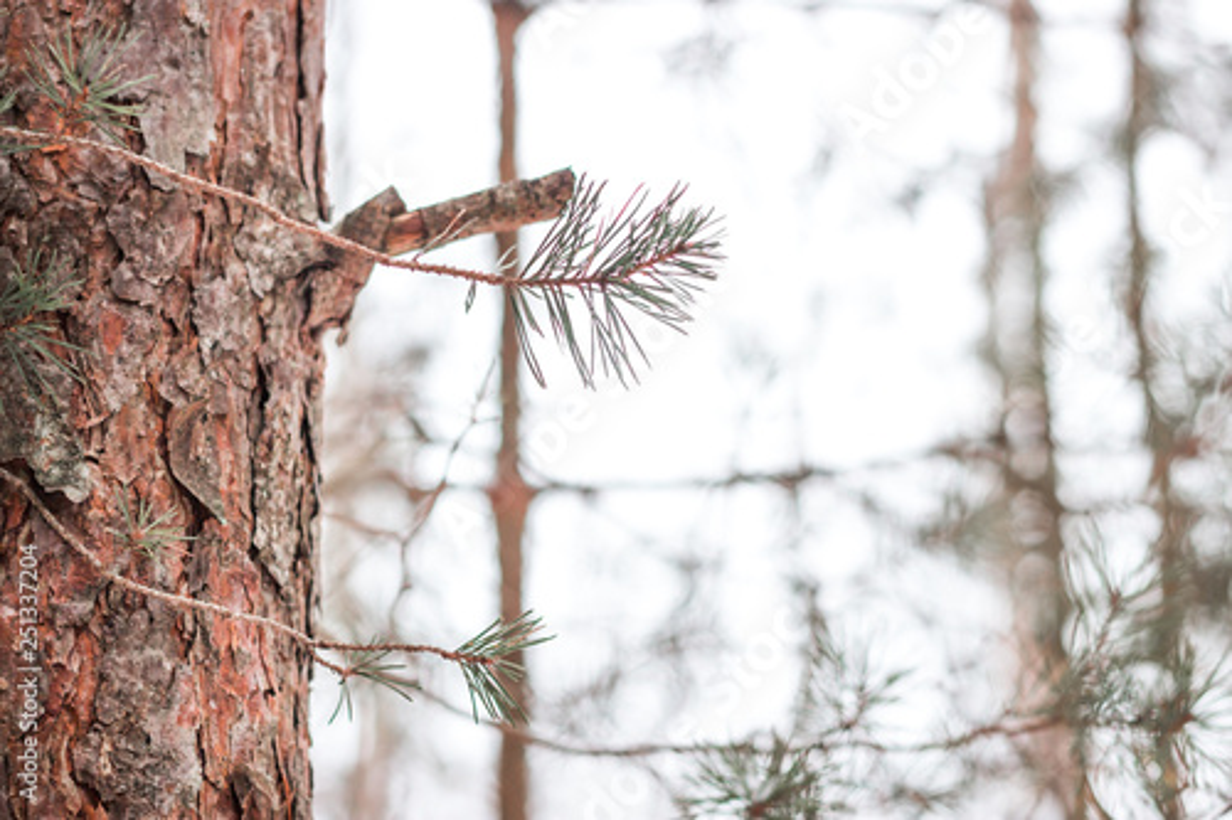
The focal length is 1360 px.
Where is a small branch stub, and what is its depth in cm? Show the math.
Location: (481, 213)
Opposite edges: (385, 240), (572, 188)
Span in the image = sqrt((572 - 385)**2 + (240 - 188)**2) = 194 px
Real span ~ 9.5 cm
Depth = focal length * real span / span in the image = 1360 * 9.5 / 194 = 66.6 cm
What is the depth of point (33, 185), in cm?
63.1
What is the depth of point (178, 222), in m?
0.660
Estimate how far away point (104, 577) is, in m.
0.612
